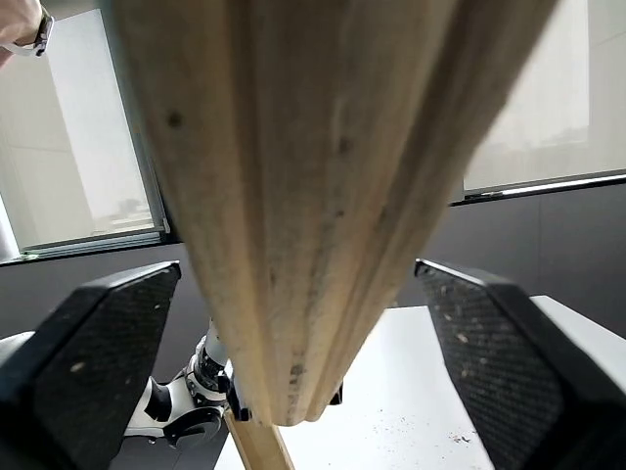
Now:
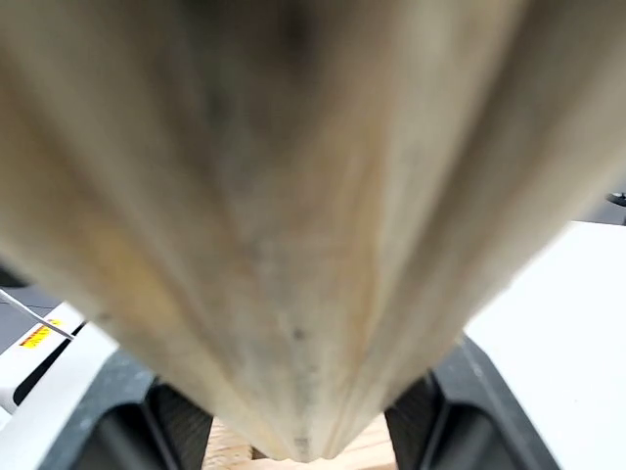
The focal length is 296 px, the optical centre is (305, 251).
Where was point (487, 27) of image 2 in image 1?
out of view
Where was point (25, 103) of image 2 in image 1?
out of view
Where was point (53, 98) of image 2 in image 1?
out of view
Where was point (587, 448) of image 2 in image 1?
out of view
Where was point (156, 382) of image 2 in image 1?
on the gripper
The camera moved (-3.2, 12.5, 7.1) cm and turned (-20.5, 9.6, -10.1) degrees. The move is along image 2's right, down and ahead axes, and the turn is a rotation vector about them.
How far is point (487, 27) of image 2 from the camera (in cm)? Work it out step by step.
In image 1: out of view, so can't triangulate
Estimated depth ≈ 5.1 cm
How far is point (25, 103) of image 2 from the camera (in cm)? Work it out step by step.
In image 1: out of view, so can't triangulate
Estimated depth ≈ 5.9 cm
